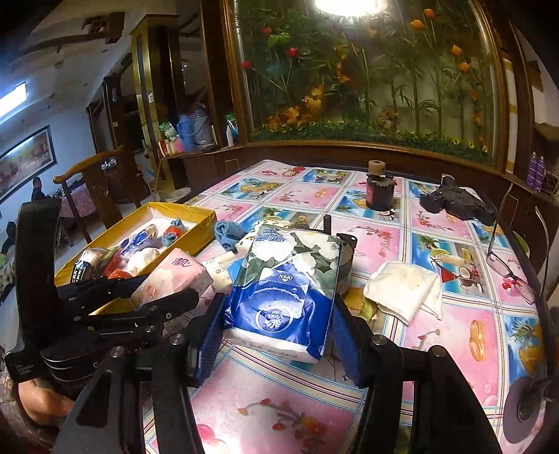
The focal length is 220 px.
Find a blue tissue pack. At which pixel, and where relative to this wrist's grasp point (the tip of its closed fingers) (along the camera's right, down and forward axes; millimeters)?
(290, 286), offset (6, -13, -19)

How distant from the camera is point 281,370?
167mm

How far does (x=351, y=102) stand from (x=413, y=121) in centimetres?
40.2

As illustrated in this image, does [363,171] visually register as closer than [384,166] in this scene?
No

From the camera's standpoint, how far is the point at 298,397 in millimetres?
143

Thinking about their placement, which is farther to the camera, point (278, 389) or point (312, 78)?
point (312, 78)

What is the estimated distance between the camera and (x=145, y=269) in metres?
0.246

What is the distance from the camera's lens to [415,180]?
516 mm

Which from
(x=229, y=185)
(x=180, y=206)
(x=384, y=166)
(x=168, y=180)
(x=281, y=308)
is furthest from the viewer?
(x=168, y=180)

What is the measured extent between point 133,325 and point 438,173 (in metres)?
1.381

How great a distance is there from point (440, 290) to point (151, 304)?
0.285 metres

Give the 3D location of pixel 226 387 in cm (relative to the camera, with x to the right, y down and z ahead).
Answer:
(-4.4, 13.0, 15.5)

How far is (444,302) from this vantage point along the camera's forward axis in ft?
0.619

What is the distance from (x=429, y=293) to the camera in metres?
0.187

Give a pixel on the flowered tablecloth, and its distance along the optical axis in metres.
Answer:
[437,335], 0.160 metres

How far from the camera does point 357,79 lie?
94.1 centimetres

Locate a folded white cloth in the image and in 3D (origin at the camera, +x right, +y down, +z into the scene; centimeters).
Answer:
(405, 289), at (13.2, 4.9, 18.8)

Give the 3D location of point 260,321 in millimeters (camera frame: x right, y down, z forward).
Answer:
(-8, 40, 102)

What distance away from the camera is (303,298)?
0.346 feet

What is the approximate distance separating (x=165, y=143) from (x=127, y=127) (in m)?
2.000
